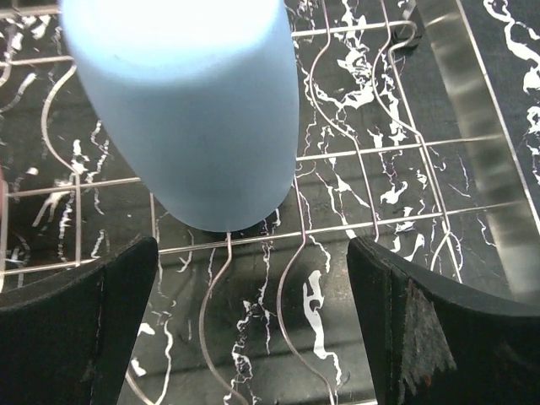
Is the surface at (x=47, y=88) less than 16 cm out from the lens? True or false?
False

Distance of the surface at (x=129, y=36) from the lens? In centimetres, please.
7.2 cm

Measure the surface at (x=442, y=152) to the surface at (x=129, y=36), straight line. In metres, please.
0.225 m

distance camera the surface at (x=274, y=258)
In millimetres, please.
214 mm

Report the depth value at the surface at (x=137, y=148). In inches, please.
3.9 in

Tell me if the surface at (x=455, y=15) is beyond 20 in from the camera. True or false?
False

